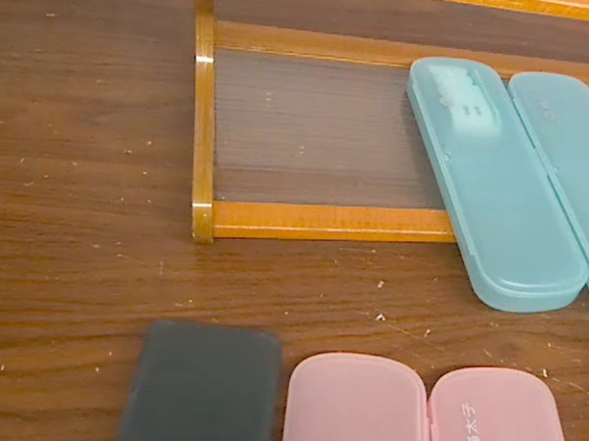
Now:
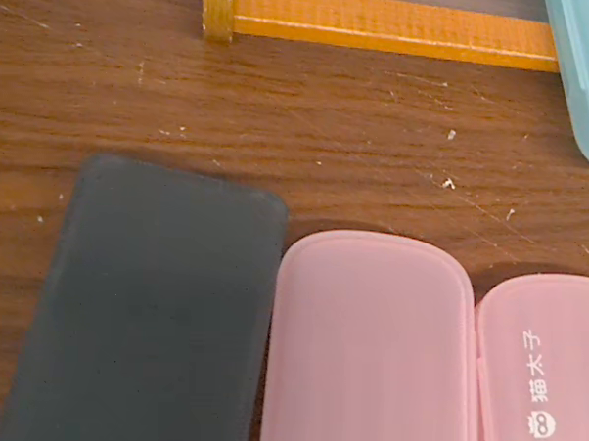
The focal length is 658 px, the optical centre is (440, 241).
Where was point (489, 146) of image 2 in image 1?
[411, 289]
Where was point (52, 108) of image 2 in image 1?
[104, 297]
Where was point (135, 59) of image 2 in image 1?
[158, 260]
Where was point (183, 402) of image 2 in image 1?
out of view
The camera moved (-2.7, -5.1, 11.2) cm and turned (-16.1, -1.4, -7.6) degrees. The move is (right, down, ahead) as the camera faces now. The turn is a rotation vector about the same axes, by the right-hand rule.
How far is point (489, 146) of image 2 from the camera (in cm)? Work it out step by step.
In image 1: (411, 289)
Lens distortion: small
Corrected for the turn = (411, 289) rotated by (16.1, 1.4, 7.6) degrees = (433, 99)
Parallax in x = 433 − 489 = -56 px
Pixels from centre = 433 − 440 = -7 px
Depth = (focal length × move right − pixels from centre × move ahead) / parallax = (658 × (-2.7) − (-7) × 11.2) / (-56) = (-1776.6 − (-78.4)) / (-56) = -1698.2 / (-56) = 30.3 cm
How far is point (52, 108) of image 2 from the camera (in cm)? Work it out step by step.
In image 1: (104, 297)
Lens distortion: small, but non-square pixels can throw off triangulation
Depth ≈ 24.7 cm
